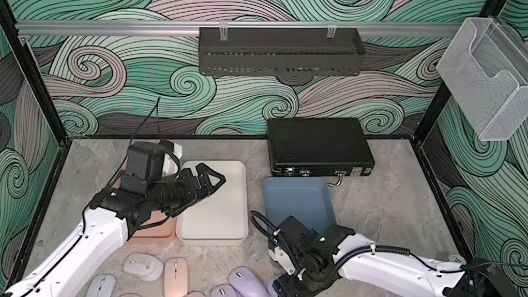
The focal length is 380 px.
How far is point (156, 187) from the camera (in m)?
0.687
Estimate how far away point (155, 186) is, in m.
0.689
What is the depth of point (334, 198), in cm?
108.2
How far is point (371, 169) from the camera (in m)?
1.100
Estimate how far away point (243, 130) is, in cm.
128.1
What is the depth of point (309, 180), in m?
1.099
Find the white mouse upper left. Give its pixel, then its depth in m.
(148, 267), 0.911 m
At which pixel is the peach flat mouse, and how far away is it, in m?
(176, 269), 0.918 m
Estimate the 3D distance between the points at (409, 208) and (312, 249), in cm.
57.5
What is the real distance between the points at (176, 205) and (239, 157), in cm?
50.0
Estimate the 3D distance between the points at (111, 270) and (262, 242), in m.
0.390
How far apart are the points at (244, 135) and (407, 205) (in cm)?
54.2
